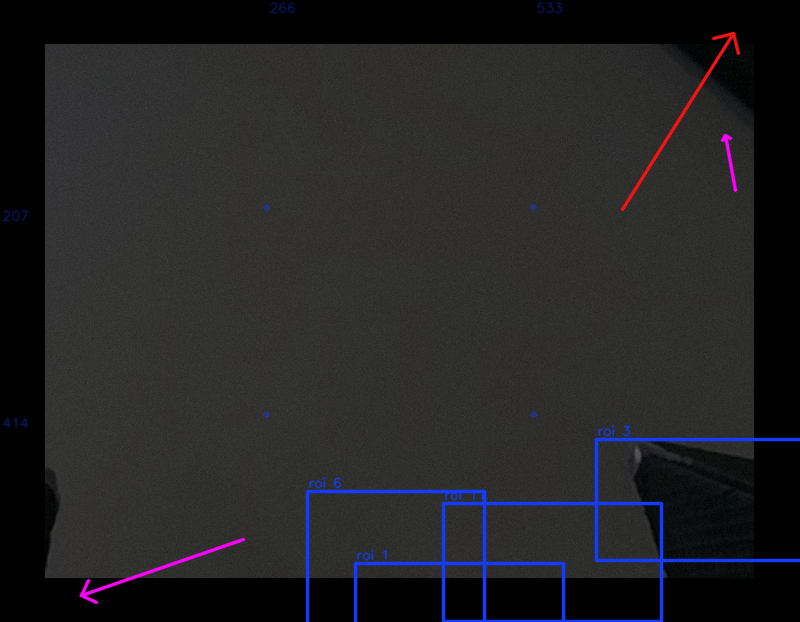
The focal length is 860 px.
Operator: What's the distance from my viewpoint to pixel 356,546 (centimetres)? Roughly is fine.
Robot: 16
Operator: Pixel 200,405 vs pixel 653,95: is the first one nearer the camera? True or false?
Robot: true
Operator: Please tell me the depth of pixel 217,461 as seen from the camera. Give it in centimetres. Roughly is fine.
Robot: 16
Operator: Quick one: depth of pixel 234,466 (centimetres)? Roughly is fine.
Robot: 16
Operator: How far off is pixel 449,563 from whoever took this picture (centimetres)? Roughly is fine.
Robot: 16
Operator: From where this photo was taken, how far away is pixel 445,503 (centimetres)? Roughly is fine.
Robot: 17
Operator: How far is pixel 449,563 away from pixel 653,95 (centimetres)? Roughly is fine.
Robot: 20
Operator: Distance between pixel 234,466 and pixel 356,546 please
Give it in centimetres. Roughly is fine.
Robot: 3
